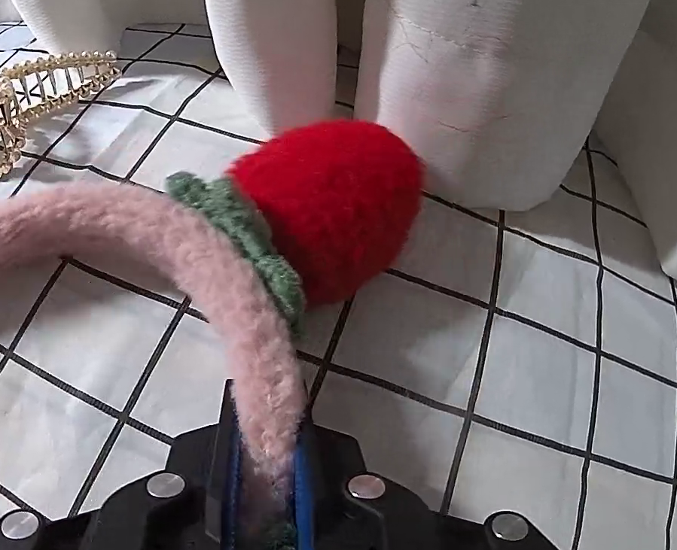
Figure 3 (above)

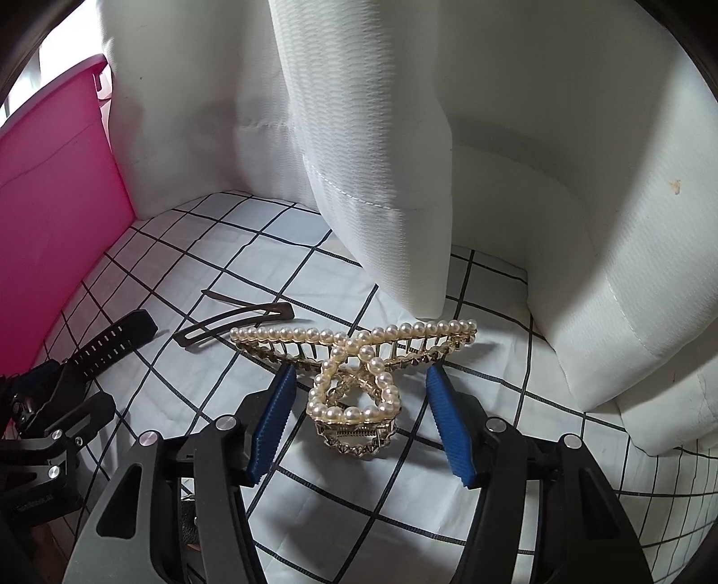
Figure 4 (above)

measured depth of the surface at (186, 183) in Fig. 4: 22 cm
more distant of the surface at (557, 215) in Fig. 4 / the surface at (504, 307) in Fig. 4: the surface at (504, 307) in Fig. 4
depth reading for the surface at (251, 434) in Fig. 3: 10 cm
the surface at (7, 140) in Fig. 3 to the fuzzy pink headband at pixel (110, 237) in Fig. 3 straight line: 10 cm
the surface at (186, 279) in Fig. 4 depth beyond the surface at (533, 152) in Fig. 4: 6 cm
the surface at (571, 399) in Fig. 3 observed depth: 14 cm
